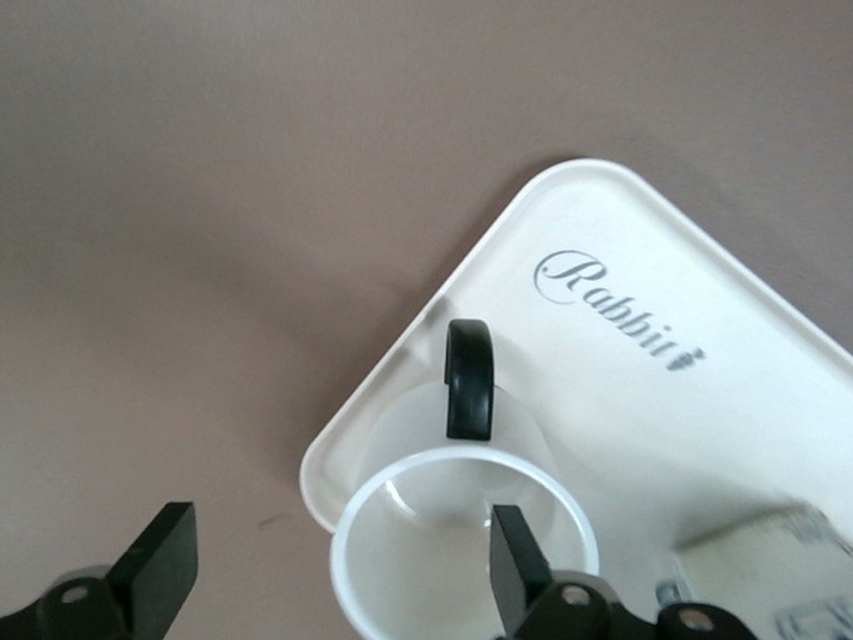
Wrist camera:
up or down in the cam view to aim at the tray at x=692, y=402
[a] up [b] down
a
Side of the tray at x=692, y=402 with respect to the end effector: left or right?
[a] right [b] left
a
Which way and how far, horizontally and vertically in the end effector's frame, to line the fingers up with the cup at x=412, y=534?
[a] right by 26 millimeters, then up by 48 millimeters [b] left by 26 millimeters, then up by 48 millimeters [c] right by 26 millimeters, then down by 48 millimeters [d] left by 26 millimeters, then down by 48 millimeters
c
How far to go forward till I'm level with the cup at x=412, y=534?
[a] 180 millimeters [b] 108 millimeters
b
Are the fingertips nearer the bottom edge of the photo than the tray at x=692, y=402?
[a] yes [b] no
a
